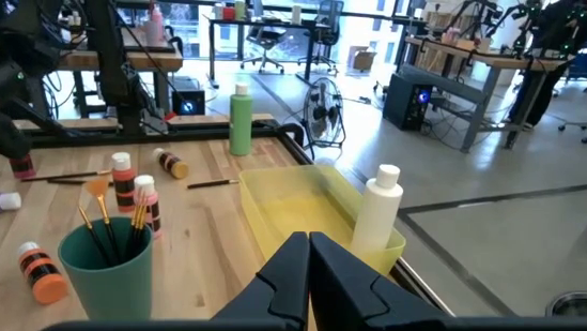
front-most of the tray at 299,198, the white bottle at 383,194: white bottle
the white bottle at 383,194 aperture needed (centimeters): 4.6
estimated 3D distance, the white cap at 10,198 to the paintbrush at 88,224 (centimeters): 29.8
